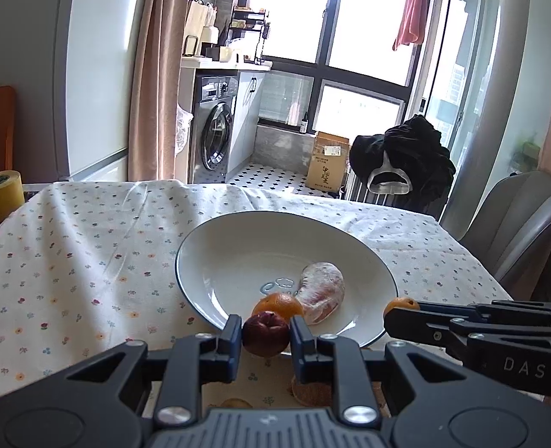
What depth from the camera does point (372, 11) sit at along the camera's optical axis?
7.058 ft

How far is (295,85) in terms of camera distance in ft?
8.782

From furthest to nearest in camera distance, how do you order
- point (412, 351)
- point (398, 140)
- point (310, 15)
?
point (310, 15)
point (398, 140)
point (412, 351)

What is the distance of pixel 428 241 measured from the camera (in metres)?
0.470

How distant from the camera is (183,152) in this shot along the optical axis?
1558 millimetres

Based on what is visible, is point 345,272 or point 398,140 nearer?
point 345,272

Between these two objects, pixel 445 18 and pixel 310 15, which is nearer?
pixel 445 18

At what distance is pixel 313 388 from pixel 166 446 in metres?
0.182

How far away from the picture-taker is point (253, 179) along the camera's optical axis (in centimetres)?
256.1

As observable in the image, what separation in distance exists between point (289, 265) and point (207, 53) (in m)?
1.908

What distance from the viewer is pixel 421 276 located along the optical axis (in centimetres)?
38.1

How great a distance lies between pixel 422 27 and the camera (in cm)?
157.2

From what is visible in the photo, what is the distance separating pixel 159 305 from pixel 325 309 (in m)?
0.148

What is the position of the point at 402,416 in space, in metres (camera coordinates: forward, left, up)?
(0.053, -0.027, -0.039)

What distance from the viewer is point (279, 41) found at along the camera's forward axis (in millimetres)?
2519

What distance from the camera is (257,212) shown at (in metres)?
0.366

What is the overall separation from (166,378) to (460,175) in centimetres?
144.5

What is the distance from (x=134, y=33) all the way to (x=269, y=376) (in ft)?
3.789

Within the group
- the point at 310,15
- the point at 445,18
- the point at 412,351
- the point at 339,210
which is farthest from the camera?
the point at 310,15

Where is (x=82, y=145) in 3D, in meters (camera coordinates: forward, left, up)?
(0.837, 0.598, 0.255)

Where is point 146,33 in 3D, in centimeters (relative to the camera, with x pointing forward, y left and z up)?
(92.5, 45.5, 69.4)

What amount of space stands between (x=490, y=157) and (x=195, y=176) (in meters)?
1.532
